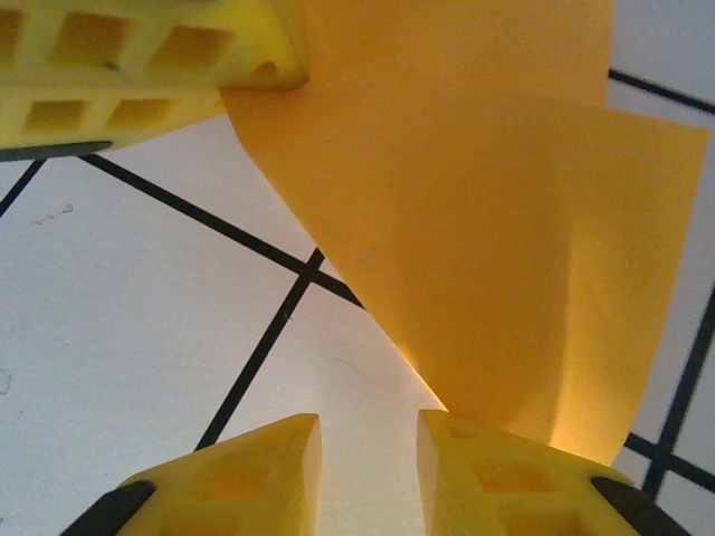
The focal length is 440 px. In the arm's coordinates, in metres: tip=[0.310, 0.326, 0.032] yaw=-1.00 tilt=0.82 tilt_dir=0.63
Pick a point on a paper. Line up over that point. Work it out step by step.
Paper: at (505, 223)
Spot straight below the gripper: (372, 435)
Error right in the picture ≈ 0.038 m
Error up in the picture ≈ 0.054 m
Picture right, in the arm's axes = (cos(yaw), sin(yaw)) = (cos(-1.00), sin(-1.00)) = (0.540, -0.841)
Picture up, in the arm's axes = (-sin(yaw), cos(yaw)) = (0.841, 0.540)
Move = error right × picture right + error up × picture up = 0.038 × (0.540, -0.841) + 0.054 × (0.841, 0.540) = (0.066, -0.003) m
Target = tip + move = (0.310, 0.326) + (0.066, -0.003) = (0.376, 0.323) m
Length of the move = √(0.066² + (-0.003)²) = 0.066 m
Lined up already (within 0.02 m)? 0.066 ≥ 0.02, so no
